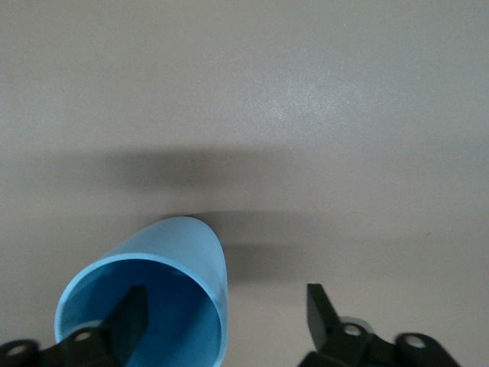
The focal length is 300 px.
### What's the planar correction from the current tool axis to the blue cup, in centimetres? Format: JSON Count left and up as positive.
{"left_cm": 2.2, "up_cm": 3.0}

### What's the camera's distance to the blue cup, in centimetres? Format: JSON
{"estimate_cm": 13.4}

